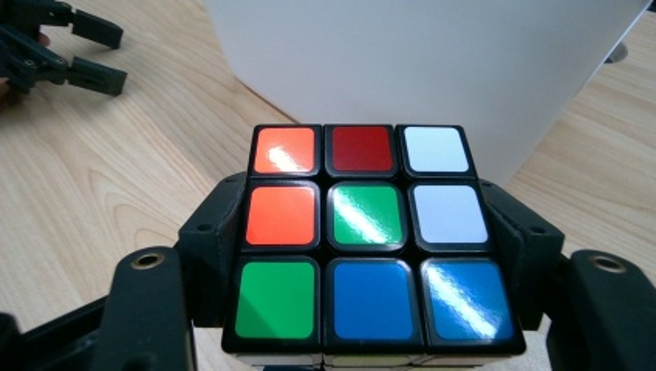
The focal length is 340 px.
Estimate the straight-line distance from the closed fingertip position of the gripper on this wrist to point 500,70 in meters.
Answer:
0.067

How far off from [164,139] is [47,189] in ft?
0.294

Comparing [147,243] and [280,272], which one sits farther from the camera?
[147,243]

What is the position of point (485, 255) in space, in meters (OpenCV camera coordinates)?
(0.036, 0.016, 0.077)

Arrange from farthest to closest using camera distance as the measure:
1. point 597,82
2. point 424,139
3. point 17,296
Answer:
point 597,82 → point 17,296 → point 424,139

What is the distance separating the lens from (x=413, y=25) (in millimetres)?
121

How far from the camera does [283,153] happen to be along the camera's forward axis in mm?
94

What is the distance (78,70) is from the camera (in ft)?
0.890

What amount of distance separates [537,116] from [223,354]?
18.6 centimetres

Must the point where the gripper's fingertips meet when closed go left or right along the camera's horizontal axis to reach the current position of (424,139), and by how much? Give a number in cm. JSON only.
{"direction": "right", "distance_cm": 1.9}

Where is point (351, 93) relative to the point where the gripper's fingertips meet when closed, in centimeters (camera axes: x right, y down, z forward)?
(0.4, -5.5, 6.4)

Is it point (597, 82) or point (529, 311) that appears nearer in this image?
point (529, 311)

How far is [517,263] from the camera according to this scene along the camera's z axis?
71 mm

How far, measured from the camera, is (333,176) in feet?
0.293

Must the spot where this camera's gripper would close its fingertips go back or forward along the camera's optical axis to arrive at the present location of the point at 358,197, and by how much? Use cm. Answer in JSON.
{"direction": "back", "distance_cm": 2.6}

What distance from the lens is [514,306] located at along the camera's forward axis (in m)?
0.069

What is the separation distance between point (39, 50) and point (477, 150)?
1.039 feet

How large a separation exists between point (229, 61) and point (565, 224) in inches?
10.40

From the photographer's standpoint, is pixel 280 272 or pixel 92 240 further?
pixel 92 240

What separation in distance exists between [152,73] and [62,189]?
0.447 feet

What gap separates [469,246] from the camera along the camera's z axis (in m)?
0.077

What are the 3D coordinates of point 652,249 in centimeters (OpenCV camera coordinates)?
(18.7, 3.7, 19.3)

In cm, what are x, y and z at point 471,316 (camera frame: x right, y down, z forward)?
(2.9, 2.7, 6.8)

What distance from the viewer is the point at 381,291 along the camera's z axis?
0.233 feet

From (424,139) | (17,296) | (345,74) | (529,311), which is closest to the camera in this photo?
(529,311)

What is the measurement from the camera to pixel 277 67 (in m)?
0.216

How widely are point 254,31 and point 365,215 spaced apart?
0.167 metres
